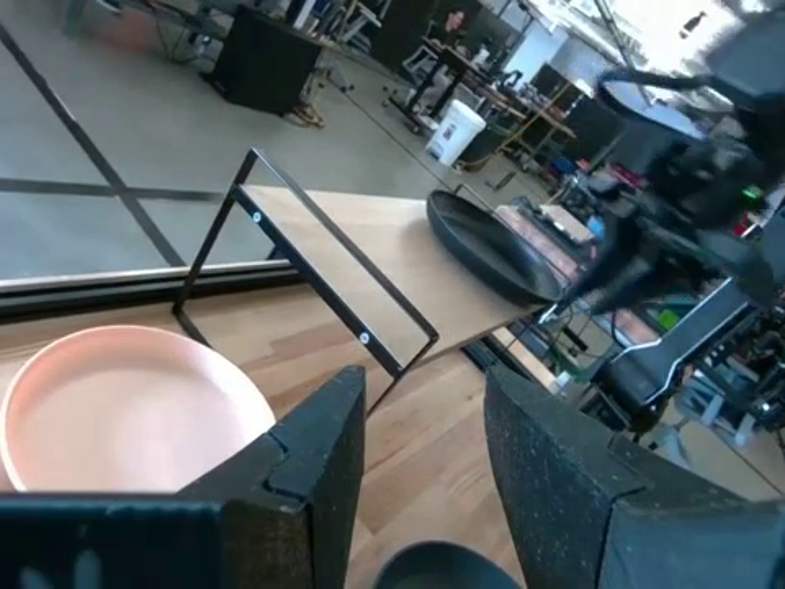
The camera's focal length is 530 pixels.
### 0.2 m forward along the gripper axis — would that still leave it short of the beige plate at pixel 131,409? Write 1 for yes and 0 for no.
1

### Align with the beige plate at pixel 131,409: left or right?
left

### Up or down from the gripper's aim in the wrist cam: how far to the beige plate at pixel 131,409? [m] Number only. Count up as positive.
-0.152

